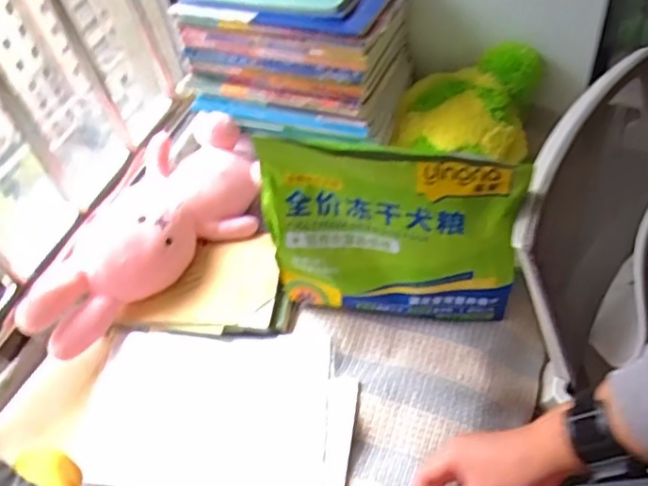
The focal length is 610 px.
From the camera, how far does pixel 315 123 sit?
953 mm

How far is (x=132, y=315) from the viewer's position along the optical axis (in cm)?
86.4

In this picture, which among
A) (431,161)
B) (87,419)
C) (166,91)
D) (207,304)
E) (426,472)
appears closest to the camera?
(426,472)

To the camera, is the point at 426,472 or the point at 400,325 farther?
the point at 400,325

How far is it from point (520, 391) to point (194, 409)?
1.375ft

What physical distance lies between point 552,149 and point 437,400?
13.37 inches

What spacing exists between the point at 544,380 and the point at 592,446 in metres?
0.419

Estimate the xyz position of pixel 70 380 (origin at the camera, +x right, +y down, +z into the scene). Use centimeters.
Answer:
(-31.3, 17.0, 79.5)

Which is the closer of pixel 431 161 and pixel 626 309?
pixel 431 161

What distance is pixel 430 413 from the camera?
0.744m

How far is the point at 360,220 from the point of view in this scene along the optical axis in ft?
2.425

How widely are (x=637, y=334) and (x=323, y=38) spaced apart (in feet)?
1.944

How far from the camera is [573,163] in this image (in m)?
1.029

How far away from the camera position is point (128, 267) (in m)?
0.837

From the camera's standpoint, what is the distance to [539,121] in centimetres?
103.6

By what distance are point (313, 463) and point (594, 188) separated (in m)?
0.697

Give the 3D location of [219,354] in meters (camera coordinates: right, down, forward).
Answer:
(-0.137, 0.148, 0.832)

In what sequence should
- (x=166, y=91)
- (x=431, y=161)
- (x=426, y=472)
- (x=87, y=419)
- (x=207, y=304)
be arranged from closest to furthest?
(x=426, y=472) < (x=431, y=161) < (x=87, y=419) < (x=207, y=304) < (x=166, y=91)

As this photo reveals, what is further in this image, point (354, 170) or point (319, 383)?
point (319, 383)

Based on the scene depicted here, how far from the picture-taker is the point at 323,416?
75.2 cm

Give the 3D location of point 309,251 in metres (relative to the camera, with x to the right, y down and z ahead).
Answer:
(-0.017, 0.011, 0.766)

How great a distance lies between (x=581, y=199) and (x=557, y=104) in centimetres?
17.7

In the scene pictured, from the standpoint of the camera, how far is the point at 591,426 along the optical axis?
42.4 centimetres
